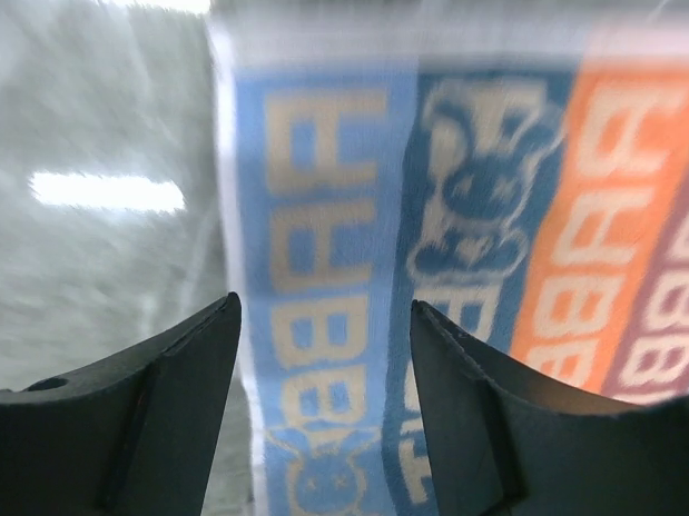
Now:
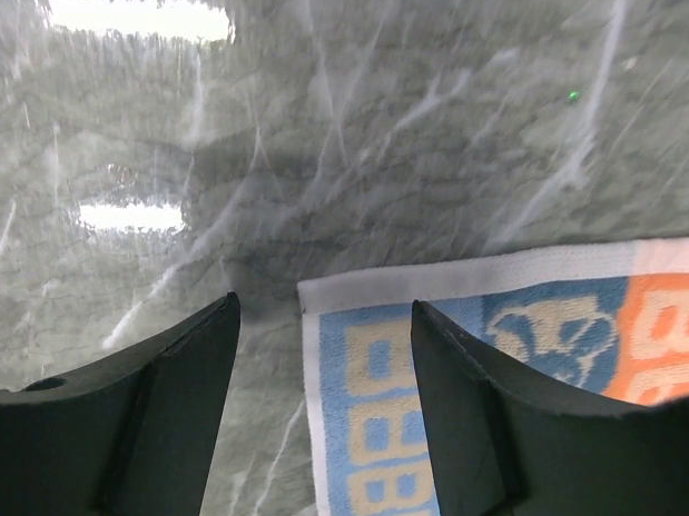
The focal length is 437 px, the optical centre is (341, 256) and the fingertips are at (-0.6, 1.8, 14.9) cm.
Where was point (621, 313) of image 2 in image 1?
[568, 107]
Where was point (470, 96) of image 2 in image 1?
out of view
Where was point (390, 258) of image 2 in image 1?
out of view
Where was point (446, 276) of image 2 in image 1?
[378, 41]
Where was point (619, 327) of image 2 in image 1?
[565, 127]
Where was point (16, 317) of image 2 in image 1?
out of view
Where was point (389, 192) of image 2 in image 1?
out of view
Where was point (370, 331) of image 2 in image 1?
[293, 107]
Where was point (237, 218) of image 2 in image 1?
out of view
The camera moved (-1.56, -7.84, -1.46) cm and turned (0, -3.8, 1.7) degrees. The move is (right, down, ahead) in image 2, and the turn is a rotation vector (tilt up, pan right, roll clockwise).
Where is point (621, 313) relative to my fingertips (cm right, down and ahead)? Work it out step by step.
In image 1: (568, 107)
Lens distortion: small
With the camera's turn undone = (568, 107) rotated by (0, 3.8, -1.7) degrees = (601, 94)
Parallax in y = 94 - 313 = -219 px
Pixels from centre = 94 - 256 = -162 px
Depth = (focal length · move down - pixels from centre · move ahead) / parallax = (437 · (-7.84) - (-162) · (-1.46)) / (-219) = (-3426.08 - 236.52) / (-219) = -3662.6 / (-219) = 16.7 cm
Right of the camera = (x - centre x) · depth / focal length = (621 - 341) · 16.7 / 437 = 10.7 cm
Down from the camera = (y - centre y) · depth / focal length = (313 - 256) · 16.7 / 437 = 2.2 cm
From the fingertips = (right, down, depth) - fingertips = (10.7, 2.2, 16.7) - (-0.6, 1.8, 14.9) = (11.3, 0.4, 1.8) cm
Would the fingertips close on that exact spot? no
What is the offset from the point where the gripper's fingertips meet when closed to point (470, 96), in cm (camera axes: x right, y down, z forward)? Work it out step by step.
In image 1: out of view, so can't triangulate
Estimated depth ≈ 13.2 cm
Right of the camera = (x - centre x) · depth / focal length = (470 - 341) · 13.2 / 437 = 3.9 cm
Down from the camera = (y - centre y) · depth / focal length = (96 - 256) · 13.2 / 437 = -4.8 cm
From the fingertips = (right, down, depth) - fingertips = (3.9, -4.8, 13.2) - (-0.6, 1.8, 14.9) = (4.5, -6.6, -1.7) cm
Would the fingertips close on that exact spot? no
